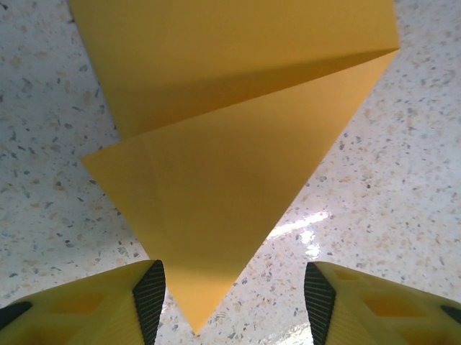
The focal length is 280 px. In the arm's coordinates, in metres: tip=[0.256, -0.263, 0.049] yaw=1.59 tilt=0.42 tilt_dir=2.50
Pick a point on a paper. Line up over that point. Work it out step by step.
Paper: at (217, 180)
Spot straight below the gripper: (216, 241)
Offset right in the picture ≈ 0.001 m
Offset up in the picture ≈ 0.027 m
Picture right, in the arm's axes = (cos(yaw), sin(yaw)) = (cos(1.59), sin(1.59)) = (-0.019, 1.000)
Picture up, in the arm's axes = (-sin(yaw), cos(yaw)) = (-1.000, -0.019)
Move = offset right × picture right + offset up × picture up = 0.001 × (-0.019, 1.000) + 0.027 × (-1.000, -0.019) = (-0.027, 0.000) m
Target = tip + move = (0.256, -0.263) + (-0.027, 0.000) = (0.229, -0.263) m
Distance to move = √((-0.027)² + 0.000²) = 0.027 m
Lined up to begin with (within 0.02 m)? 0.027 ≥ 0.02, so no
